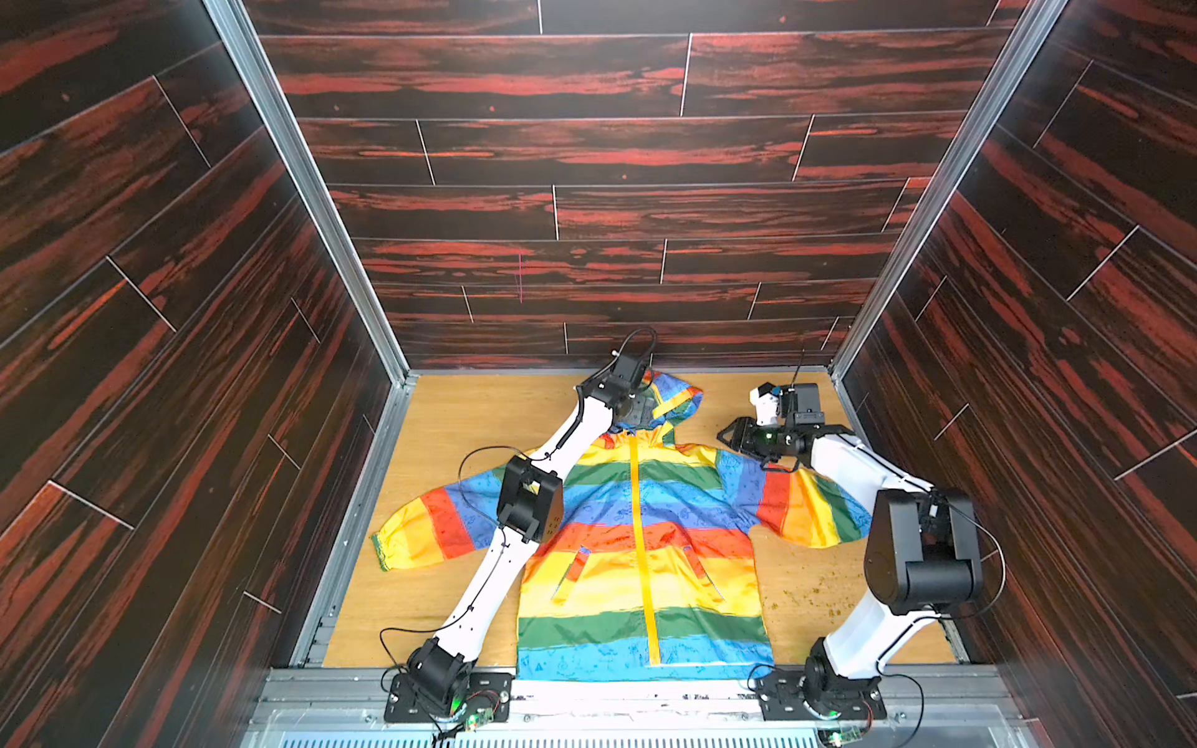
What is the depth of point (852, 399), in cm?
121.8
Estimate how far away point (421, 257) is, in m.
0.99
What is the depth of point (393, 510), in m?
0.96
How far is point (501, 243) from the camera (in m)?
0.95
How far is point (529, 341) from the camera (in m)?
1.18
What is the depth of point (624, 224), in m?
0.92
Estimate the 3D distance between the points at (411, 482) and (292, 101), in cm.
73.5
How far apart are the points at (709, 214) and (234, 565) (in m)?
1.02
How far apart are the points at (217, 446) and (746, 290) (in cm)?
102.8
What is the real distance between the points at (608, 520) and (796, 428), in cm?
41.3
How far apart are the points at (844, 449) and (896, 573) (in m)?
0.19
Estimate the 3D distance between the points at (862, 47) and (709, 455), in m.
0.76
